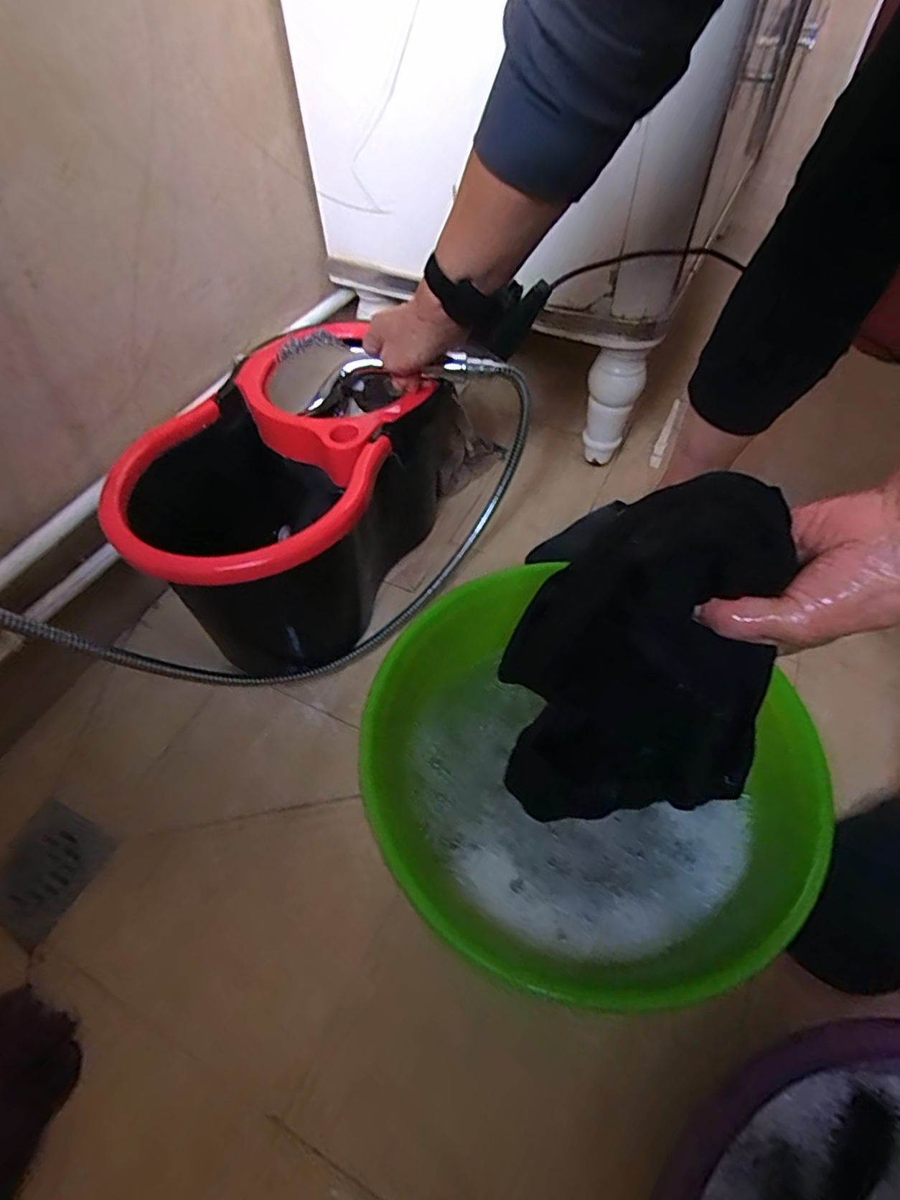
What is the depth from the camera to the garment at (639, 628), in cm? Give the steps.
Opposite edges: (690, 480), (690, 810)
Physical size across the view ~ 20.6 cm
Size in the image = 810 - 480 = 330 px
Focal length ~ 570 px
Depth = focal length * physical size / size in the image = 570 * 20.6 / 330 = 35.6 cm
